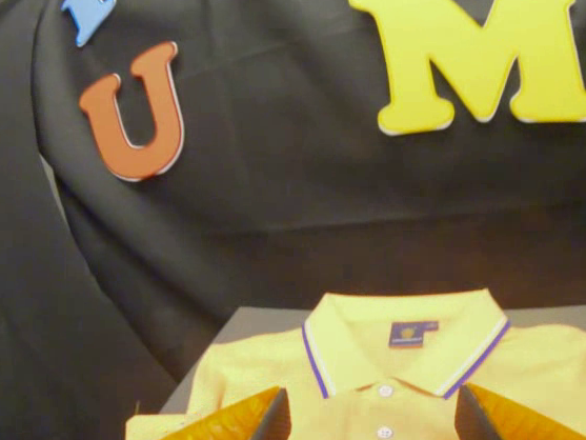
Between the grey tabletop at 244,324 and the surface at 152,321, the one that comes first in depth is the grey tabletop at 244,324.
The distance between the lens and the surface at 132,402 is 0.783m.
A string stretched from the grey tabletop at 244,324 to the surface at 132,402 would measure 0.798m.
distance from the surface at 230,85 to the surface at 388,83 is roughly 0.257m
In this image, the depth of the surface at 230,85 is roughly 0.528m.
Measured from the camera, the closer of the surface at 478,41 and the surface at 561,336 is the surface at 561,336.
